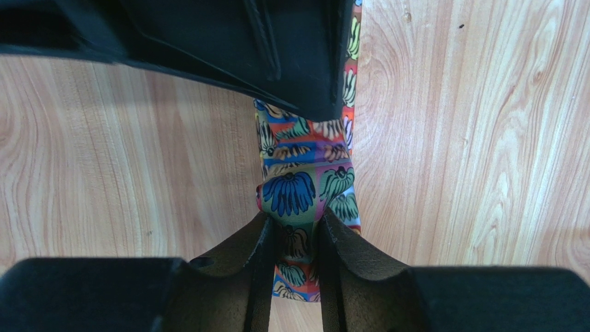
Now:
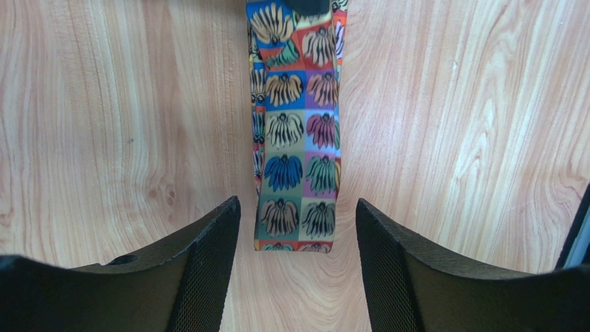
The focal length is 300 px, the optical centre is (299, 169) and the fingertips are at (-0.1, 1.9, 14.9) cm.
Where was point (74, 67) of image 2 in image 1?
[93, 172]
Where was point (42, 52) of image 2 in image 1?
[63, 161]
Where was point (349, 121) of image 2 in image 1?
[362, 203]
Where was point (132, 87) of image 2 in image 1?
[148, 186]
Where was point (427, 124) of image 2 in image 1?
[440, 200]
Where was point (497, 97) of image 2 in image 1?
[510, 170]
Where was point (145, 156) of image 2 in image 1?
[164, 245]
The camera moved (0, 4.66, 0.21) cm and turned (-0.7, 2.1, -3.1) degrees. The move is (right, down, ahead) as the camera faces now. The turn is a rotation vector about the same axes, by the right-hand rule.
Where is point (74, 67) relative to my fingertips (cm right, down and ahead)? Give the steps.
Match in image 1: (93, 172)
Lens distortion: small
With the camera's turn undone = (93, 172) rotated by (0.7, -2.1, 3.1) degrees = (77, 157)
Shift in y = 157 - 67 = 90 px
Pixels from centre = 157 - 169 = -12 px
Depth = (focal length * move down - pixels from centre * move ahead) / shift = (300 * 4.66 - (-12) * 0.21) / 90 = (1398 - (-2.52)) / 90 = 1400.52 / 90 = 15.6 cm
Right of the camera = (x - centre x) * depth / focal length = (74 - 299) * 15.6 / 300 = -11.7 cm
Down from the camera = (y - centre y) * depth / focal length = (67 - 169) * 15.6 / 300 = -5.3 cm
From the fingertips = (right, down, depth) - fingertips = (-11.7, -5.3, 15.6) - (-0.1, 1.9, 14.9) = (-11.6, -7.2, 0.7) cm
Would the fingertips close on that exact spot? no
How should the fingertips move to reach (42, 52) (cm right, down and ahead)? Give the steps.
Match in image 1: (63, 161)
Lens distortion: small
With the camera's turn undone = (63, 161) rotated by (0.7, -2.1, 3.1) degrees = (45, 144)
Shift in y = 144 - 52 = 92 px
Pixels from centre = 144 - 169 = -25 px
Depth = (focal length * move down - pixels from centre * move ahead) / shift = (300 * 4.66 - (-25) * 0.21) / 92 = (1398 - (-5.25)) / 92 = 1403.25 / 92 = 15.3 cm
Right of the camera = (x - centre x) * depth / focal length = (42 - 299) * 15.3 / 300 = -13.1 cm
Down from the camera = (y - centre y) * depth / focal length = (52 - 169) * 15.3 / 300 = -6.0 cm
From the fingertips = (right, down, depth) - fingertips = (-13.1, -6.0, 15.3) - (-0.1, 1.9, 14.9) = (-13.0, -7.9, 0.4) cm
Would the fingertips close on that exact spot? no
